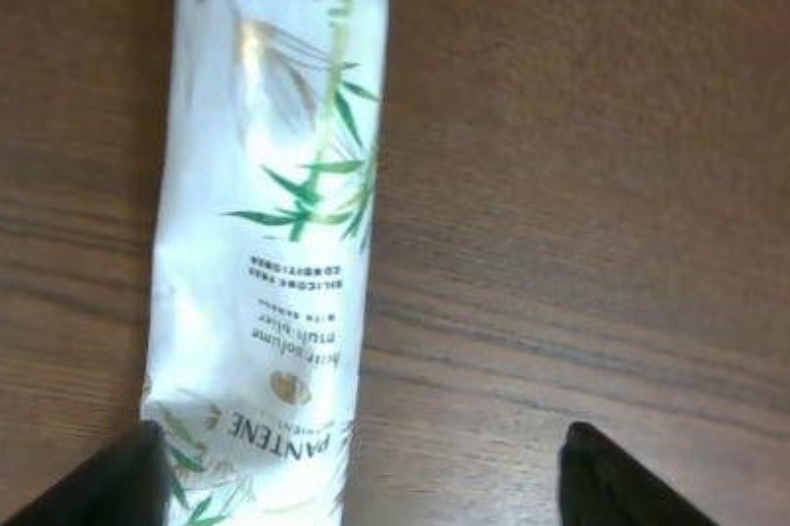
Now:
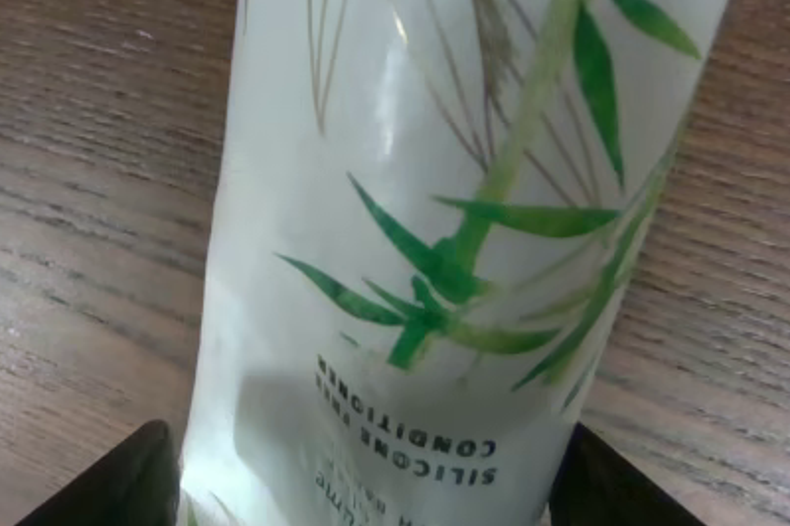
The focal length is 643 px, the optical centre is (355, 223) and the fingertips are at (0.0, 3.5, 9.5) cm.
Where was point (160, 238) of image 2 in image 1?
[77, 229]
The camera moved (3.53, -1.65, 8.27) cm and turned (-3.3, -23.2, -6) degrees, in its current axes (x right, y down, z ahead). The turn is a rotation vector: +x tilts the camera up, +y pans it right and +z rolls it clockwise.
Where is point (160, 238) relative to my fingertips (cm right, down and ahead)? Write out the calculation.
Same point in image 1: (77, 229)
Lens distortion: small
Corrected for the turn = (77, 229) rotated by (3.3, 23.2, 6) degrees = (355, 179)
Shift in x = 355 - 160 = 195 px
Pixels from centre = 355 - 355 = 0 px
Depth = (focal length * move right - pixels from centre * move ahead) / shift = (643 * 3.53 - 0 * 8.27) / 195 = (2269.79 - 0) / 195 = 2269.79 / 195 = 11.6 cm
Right of the camera = (x - centre x) * depth / focal length = (160 - 355) * 11.6 / 643 = -3.5 cm
Down from the camera = (y - centre y) * depth / focal length = (238 - 223) * 11.6 / 643 = 0.3 cm
Offset = (right, down, depth) - fingertips = (-3.5, 0.3, 11.6) - (0.0, 3.5, 9.5) = (-3.5, -3.2, 2.1) cm
Between the fingers? no
